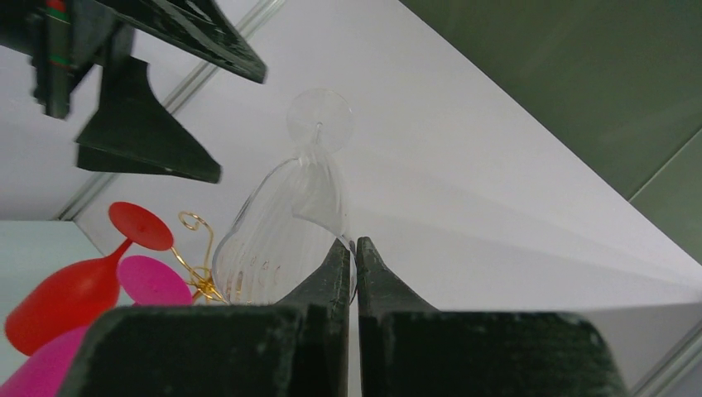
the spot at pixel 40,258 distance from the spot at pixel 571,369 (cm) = 93.5
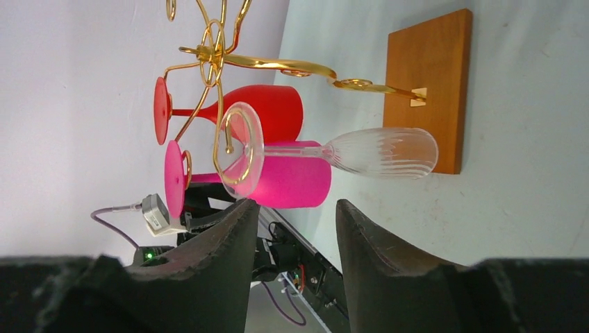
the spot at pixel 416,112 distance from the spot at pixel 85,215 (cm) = 75.8
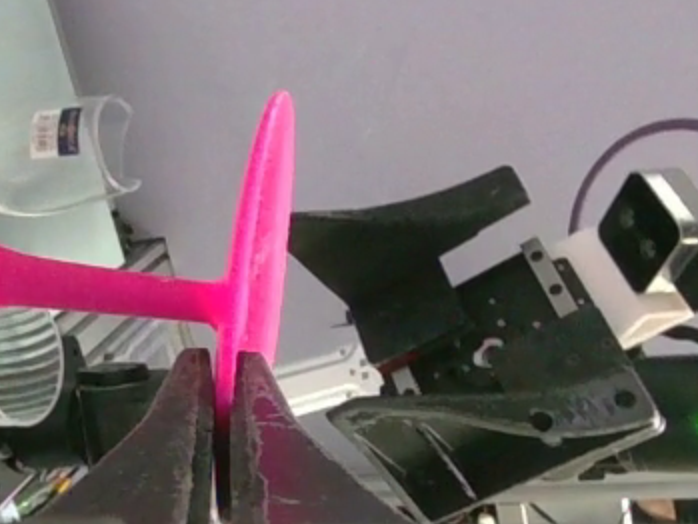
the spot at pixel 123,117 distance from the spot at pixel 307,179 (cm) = 42.0
